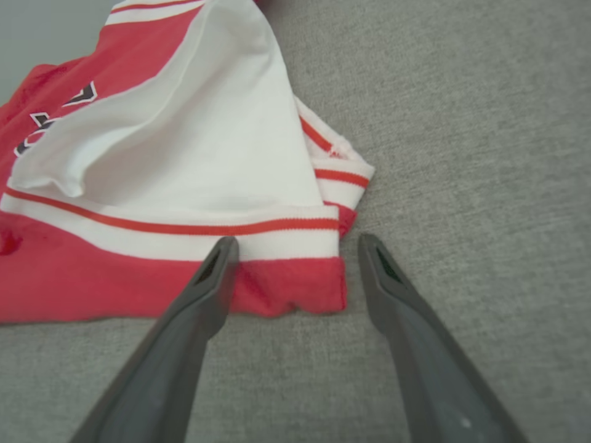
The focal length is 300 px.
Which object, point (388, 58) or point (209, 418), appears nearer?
point (209, 418)

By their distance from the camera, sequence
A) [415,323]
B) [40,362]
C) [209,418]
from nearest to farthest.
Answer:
[415,323] < [209,418] < [40,362]

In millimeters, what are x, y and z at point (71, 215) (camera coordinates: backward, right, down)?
(-133, -101, -3)

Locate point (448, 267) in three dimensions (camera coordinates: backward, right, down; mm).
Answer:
(-89, 45, 13)

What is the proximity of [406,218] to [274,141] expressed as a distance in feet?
0.187

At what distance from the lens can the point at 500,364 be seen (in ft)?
0.253

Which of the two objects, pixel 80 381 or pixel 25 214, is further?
pixel 25 214

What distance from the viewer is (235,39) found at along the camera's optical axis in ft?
0.430

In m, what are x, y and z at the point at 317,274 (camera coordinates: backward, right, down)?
(-0.093, 0.007, 0.016)

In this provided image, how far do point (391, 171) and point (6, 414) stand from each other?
0.187 meters

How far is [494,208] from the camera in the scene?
0.092 meters

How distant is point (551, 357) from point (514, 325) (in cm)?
1.0

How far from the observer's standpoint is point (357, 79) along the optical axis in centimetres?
13.2

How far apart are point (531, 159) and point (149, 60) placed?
21.7 centimetres

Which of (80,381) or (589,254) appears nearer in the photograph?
(589,254)

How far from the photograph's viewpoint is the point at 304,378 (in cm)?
9.0

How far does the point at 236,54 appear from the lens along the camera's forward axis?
0.441 ft

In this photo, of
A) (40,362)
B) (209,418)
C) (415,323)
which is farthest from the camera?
(40,362)

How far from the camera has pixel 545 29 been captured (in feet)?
0.373

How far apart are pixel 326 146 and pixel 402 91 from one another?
3.9 centimetres

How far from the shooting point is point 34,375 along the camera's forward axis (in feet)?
0.402

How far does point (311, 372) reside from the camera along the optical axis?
9.0 centimetres

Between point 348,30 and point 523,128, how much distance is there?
0.096 meters
